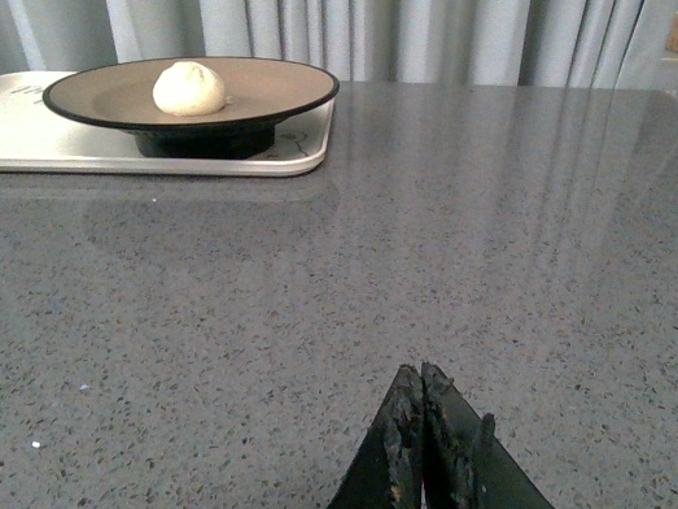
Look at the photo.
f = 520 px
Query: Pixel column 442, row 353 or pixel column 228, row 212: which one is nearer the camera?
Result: Pixel column 442, row 353 sits closer.
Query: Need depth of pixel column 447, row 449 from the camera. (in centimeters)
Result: It's about 7.4 cm away.
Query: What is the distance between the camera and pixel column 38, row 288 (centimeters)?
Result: Depth: 26.6 cm.
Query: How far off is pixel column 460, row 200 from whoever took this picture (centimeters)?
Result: The depth is 35.9 cm.
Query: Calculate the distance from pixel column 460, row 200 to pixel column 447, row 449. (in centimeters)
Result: Around 30.0 cm, point to point.
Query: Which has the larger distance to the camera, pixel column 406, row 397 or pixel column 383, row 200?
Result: Farther: pixel column 383, row 200
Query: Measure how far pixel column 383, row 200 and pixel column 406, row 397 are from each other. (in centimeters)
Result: That's roughly 28.1 cm.
